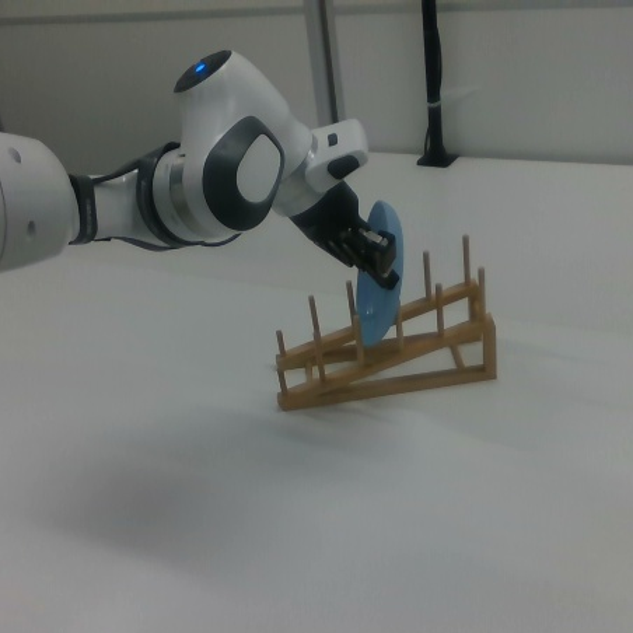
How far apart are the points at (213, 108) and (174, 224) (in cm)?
11.8
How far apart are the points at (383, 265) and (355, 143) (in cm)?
15.8
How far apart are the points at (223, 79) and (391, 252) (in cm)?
28.3
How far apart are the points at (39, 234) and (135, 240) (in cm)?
23.6
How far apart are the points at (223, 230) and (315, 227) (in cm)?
14.9
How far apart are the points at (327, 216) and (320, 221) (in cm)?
1.0
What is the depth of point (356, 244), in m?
0.974
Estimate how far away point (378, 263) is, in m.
0.985
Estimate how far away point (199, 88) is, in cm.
81.1
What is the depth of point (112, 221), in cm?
83.9
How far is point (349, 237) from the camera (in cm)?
96.8
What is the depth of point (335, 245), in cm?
99.7
